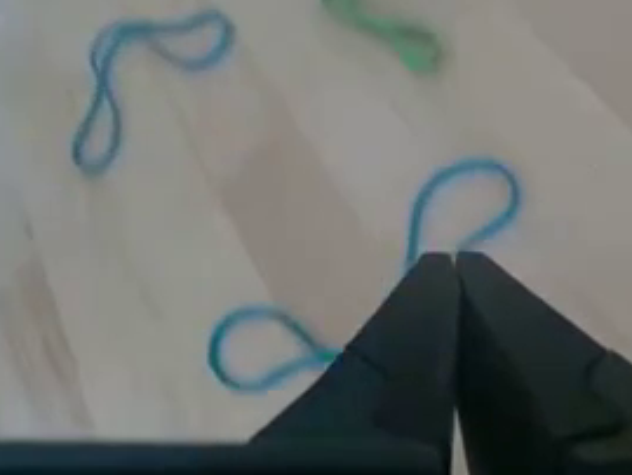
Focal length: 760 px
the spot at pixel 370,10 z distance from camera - 32.0 centimetres
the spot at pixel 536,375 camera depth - 7.0 centimetres
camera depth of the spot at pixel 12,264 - 38.6 centimetres
